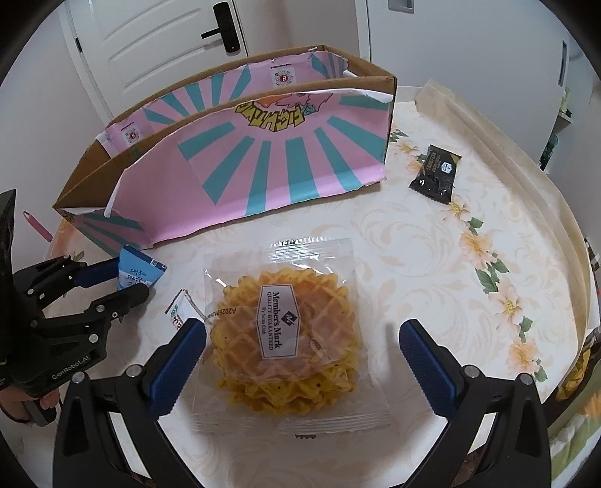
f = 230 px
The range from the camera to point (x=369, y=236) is 6.6 in.
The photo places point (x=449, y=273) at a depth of 5.5 in.
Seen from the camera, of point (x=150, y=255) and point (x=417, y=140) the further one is point (x=417, y=140).
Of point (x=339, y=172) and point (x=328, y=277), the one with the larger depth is point (x=339, y=172).
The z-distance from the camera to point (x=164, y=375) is 2.5 in.
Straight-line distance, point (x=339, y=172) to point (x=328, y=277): 3.6 in.
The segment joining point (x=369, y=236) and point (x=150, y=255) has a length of 8.0 in.
